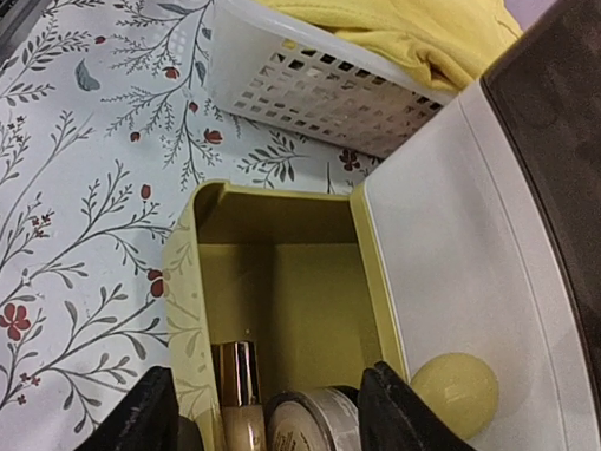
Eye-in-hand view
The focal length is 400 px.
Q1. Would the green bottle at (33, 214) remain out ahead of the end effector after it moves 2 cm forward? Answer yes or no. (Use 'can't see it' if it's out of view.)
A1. can't see it

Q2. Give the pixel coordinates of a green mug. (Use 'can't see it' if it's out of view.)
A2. can't see it

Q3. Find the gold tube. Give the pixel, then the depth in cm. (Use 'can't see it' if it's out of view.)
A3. (235, 399), 15.2 cm

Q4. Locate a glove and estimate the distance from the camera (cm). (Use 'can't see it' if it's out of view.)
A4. can't see it

